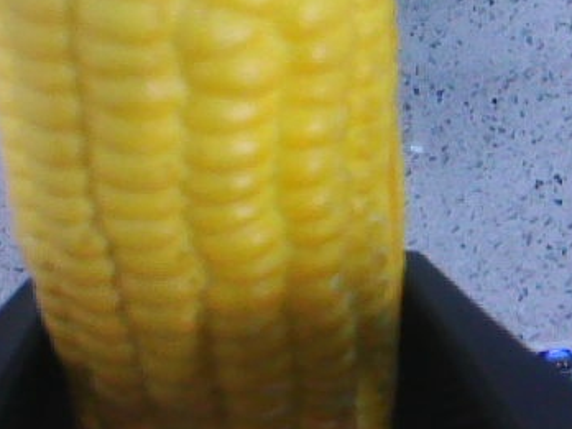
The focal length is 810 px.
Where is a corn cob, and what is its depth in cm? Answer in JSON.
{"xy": [188, 124], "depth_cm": 7.9}
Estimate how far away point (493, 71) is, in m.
0.244
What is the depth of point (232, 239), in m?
0.084
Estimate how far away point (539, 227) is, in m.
0.240
